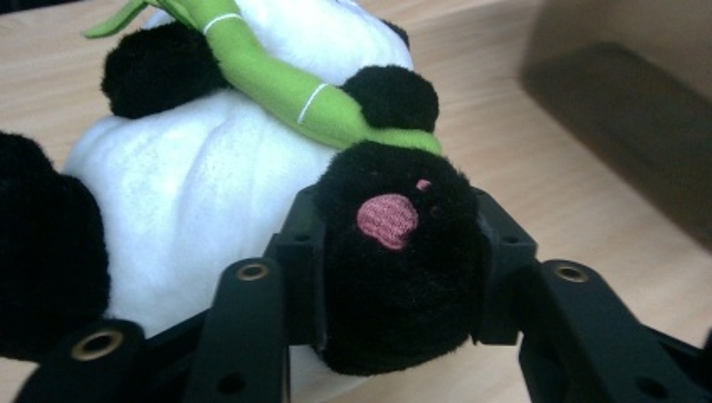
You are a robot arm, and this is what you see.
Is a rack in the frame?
nope
Looking at this photo, what's the depth of the point at (491,309)? I need it in centimeters.
7.9
Locate a black paw and estimate the distance from the camera (centimeters).
(395,294), 7.5 cm
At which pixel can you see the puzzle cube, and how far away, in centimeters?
puzzle cube not found
